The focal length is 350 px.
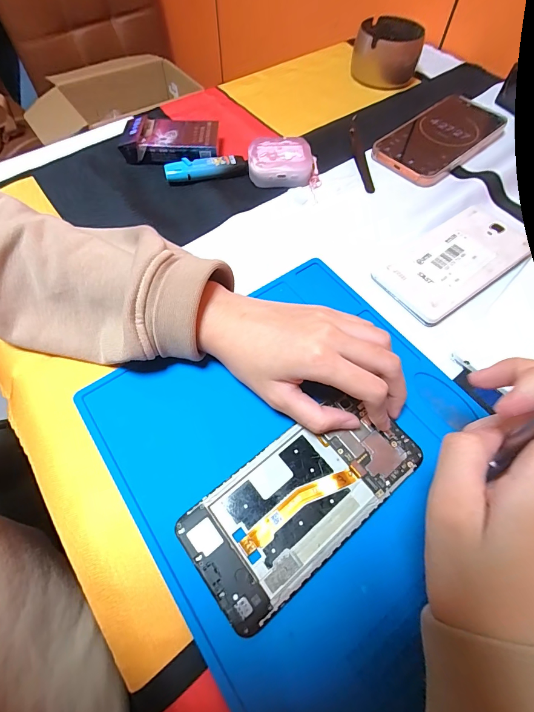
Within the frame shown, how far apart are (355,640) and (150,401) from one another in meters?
0.187

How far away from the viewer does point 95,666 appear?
0.294m

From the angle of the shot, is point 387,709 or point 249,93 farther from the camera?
point 249,93

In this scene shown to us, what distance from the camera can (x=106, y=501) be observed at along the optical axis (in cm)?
21.1

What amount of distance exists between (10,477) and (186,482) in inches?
12.81

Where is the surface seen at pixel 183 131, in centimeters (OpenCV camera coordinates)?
(-9.2, -24.8, 38.2)

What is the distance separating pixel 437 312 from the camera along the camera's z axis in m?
0.275

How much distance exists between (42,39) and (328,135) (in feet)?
3.145

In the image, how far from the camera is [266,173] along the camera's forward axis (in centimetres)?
34.9

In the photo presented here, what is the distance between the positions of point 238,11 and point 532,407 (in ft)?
5.253

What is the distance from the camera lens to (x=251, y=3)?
1.162 m

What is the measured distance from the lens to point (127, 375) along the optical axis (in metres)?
0.254

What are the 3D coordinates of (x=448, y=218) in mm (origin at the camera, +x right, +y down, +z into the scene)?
(175, -133, 332)

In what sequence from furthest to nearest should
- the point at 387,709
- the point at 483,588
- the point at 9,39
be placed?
the point at 9,39, the point at 387,709, the point at 483,588

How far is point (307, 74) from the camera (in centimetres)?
47.4

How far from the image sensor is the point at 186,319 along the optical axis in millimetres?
221

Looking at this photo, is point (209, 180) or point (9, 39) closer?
point (209, 180)

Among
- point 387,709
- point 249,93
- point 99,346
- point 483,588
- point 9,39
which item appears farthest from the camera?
point 9,39

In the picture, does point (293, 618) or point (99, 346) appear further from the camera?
point (99, 346)

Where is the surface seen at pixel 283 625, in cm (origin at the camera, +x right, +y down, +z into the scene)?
(0.9, 14.5, 18.6)

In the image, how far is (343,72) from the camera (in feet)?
1.549

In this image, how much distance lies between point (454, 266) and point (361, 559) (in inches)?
9.56

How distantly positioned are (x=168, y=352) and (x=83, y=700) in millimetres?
295
